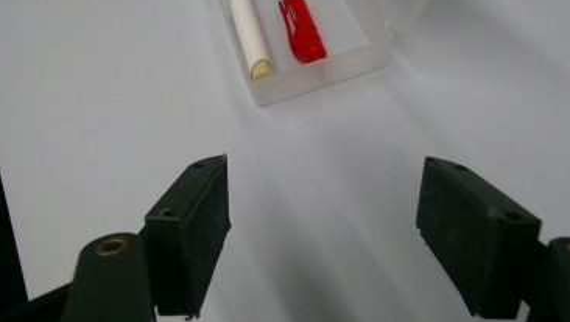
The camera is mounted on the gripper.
Prompt: Checking: how far is the case at (x=312, y=67) from my camera right now? I need it in inches. Answer in JSON.
Response: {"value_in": 6.4}

Prompt: The spot at (x=164, y=128) or the spot at (x=117, y=14): which one is farther away from the camera? Answer in JSON.
Response: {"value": "spot at (x=117, y=14)"}

Prompt: Work out whether the spot at (x=539, y=92) or the spot at (x=542, y=209) is the more distant one. Answer in JSON.
Response: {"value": "spot at (x=539, y=92)"}

Prompt: Which of the spot at (x=284, y=268) and the spot at (x=550, y=66) is at the greater distance from the camera? Answer in JSON.
Response: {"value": "spot at (x=550, y=66)"}

